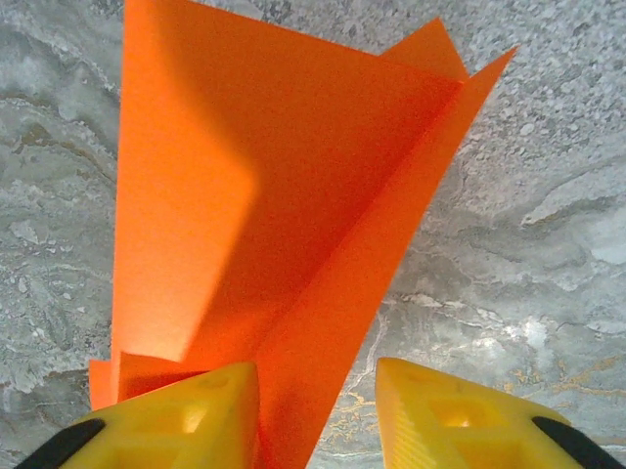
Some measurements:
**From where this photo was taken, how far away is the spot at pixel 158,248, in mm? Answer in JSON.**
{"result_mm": 116}

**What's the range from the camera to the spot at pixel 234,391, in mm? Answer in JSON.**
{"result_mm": 76}

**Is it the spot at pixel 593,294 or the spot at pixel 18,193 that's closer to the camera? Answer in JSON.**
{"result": "spot at pixel 593,294"}

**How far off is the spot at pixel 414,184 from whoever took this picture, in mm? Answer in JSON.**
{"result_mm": 98}

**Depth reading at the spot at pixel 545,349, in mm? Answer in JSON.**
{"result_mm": 109}

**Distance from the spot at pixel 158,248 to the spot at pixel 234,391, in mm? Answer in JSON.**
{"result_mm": 57}

